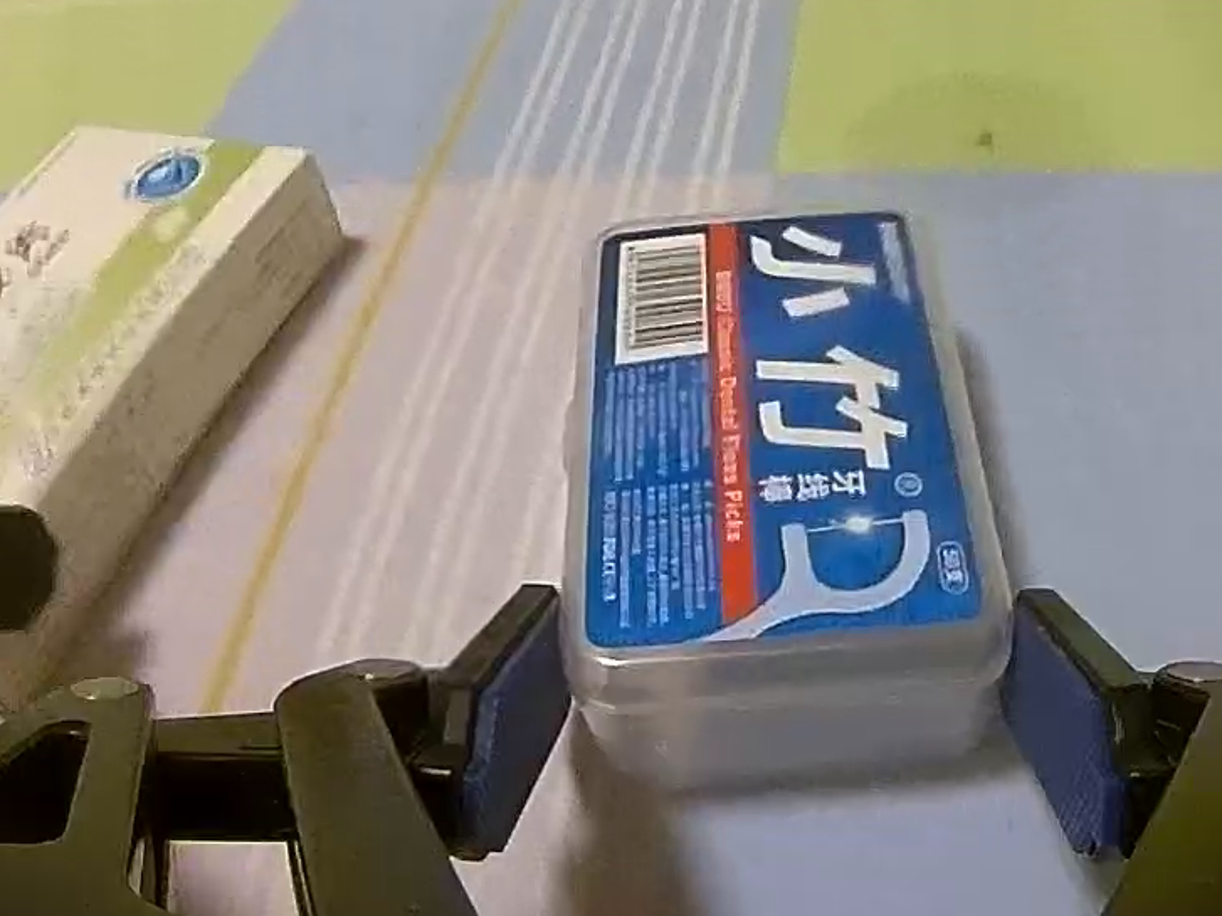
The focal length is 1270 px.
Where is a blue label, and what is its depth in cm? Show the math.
Location: (775, 468)
Edges: (590, 445), (947, 411)
Size in the image = sqrt((947 - 590)^2 + (445 - 411)^2) = 359 px
Physical size: about 4.2 cm
Depth = focal length * physical size / size in the image = 1270 * 4.2 / 359 = 14.9 cm
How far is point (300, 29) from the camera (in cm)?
31.4
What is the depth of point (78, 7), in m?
0.34
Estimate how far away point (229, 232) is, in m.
0.21
